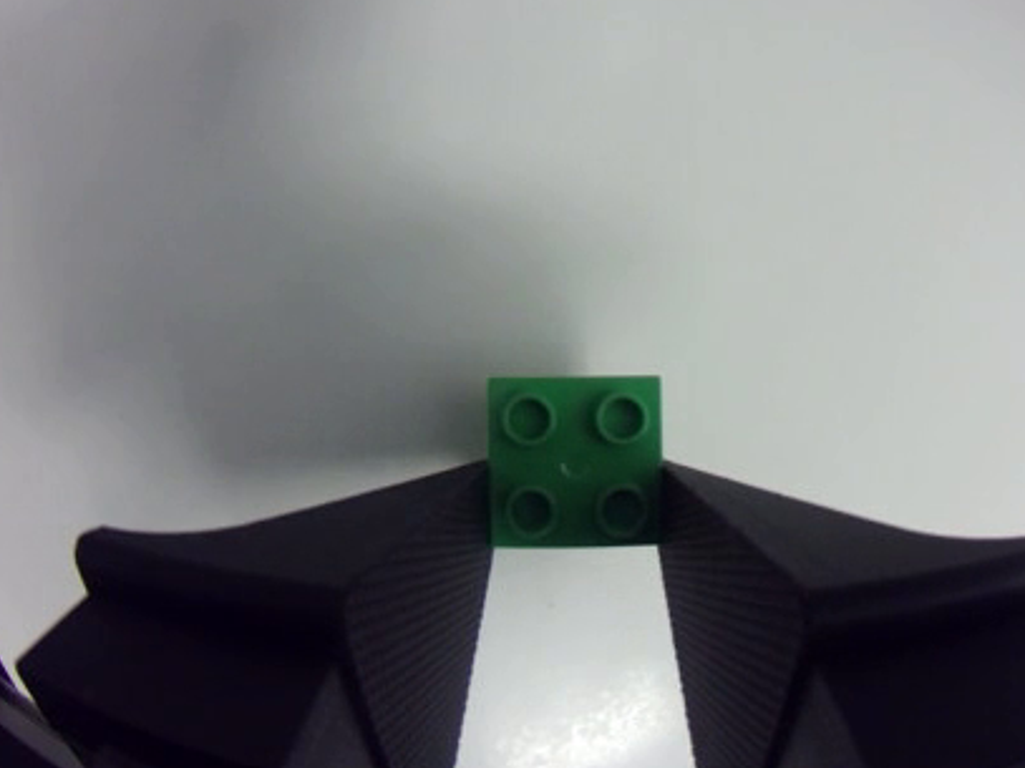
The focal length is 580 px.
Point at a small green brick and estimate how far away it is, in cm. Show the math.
Position in the image: (575, 426)
Edge pixels: (489, 462), (661, 462)
Apparent size = 661 - 489 = 172 px
Actual size ≈ 3.1 cm
Depth = focal length × actual size / apparent size = 580 × 3.1 / 172 = 10.5 cm
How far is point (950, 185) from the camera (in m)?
0.21
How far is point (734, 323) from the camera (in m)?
0.16
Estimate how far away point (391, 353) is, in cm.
13.0
